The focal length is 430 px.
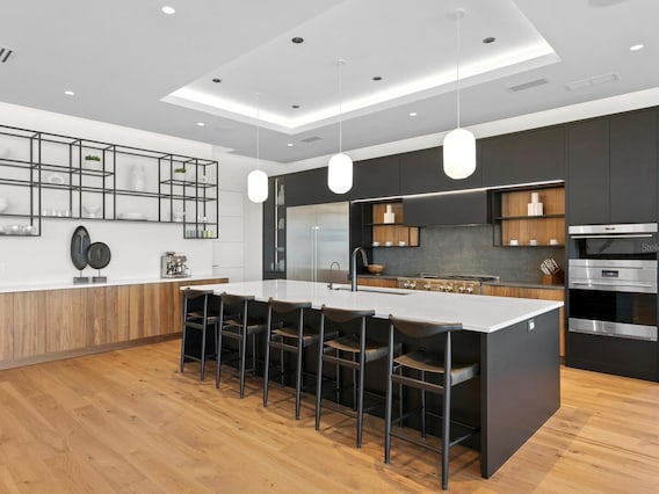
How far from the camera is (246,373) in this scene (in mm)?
4166

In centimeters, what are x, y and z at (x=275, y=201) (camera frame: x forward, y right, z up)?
(771, -97, 82)

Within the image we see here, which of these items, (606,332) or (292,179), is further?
(292,179)

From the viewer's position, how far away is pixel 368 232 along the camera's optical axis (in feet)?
22.5

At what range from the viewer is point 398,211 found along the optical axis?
6.51 meters

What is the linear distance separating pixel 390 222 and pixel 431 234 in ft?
2.03

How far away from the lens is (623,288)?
4.23 meters

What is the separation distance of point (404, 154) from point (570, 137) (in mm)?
2037

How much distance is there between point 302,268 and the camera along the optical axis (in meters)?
7.18

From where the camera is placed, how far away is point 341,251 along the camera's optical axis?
663 centimetres

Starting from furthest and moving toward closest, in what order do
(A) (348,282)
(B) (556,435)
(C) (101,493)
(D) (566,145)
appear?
(A) (348,282) → (D) (566,145) → (B) (556,435) → (C) (101,493)

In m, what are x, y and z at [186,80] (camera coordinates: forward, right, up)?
(4.03, -1.35, 1.57)

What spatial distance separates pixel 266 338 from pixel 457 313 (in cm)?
166

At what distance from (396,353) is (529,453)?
0.96m

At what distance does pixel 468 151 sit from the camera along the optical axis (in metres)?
3.18

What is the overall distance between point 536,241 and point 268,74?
3.57m

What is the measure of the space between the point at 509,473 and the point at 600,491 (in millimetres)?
419

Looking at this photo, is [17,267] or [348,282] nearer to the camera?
[17,267]

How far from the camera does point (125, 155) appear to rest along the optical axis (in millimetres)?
5827

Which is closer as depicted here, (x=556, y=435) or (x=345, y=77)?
(x=556, y=435)

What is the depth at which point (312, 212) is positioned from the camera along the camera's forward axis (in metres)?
7.09

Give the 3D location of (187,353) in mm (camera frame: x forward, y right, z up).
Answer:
(4594, -1524, -1137)

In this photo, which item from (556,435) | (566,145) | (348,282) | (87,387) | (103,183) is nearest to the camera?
(556,435)
